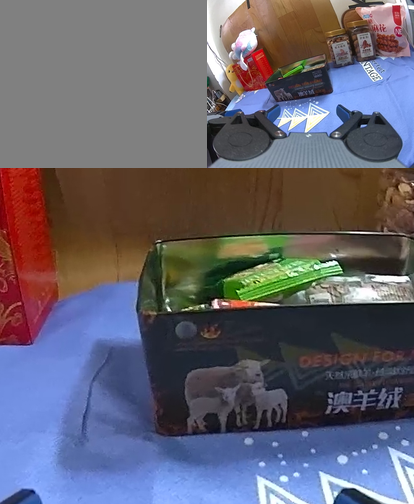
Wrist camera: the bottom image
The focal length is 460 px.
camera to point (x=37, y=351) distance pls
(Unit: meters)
0.362 meters
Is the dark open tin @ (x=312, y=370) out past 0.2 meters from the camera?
yep
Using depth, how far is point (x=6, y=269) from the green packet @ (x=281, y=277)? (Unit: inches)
8.6 inches
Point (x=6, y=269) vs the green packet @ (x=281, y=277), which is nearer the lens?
the green packet @ (x=281, y=277)
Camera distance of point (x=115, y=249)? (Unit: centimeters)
48.8 centimeters
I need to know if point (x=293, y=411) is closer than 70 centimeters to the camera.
yep
